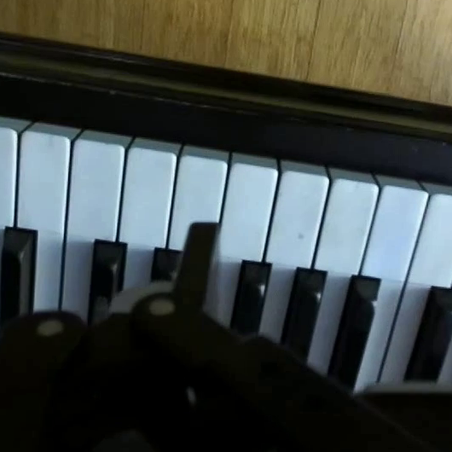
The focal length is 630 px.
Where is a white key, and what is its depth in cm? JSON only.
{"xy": [97, 167], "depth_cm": 28.4}
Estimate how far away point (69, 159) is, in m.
0.284
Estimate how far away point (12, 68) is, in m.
0.294
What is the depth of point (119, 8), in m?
0.986
